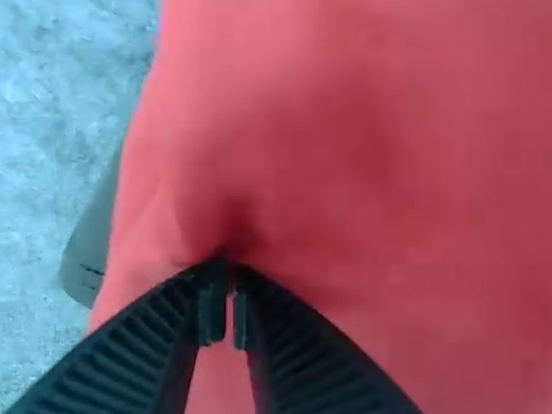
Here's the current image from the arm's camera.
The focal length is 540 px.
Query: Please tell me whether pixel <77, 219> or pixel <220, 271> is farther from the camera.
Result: Pixel <77, 219>
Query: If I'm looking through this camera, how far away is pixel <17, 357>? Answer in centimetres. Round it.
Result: 21 cm
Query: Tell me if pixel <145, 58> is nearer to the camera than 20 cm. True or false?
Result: True
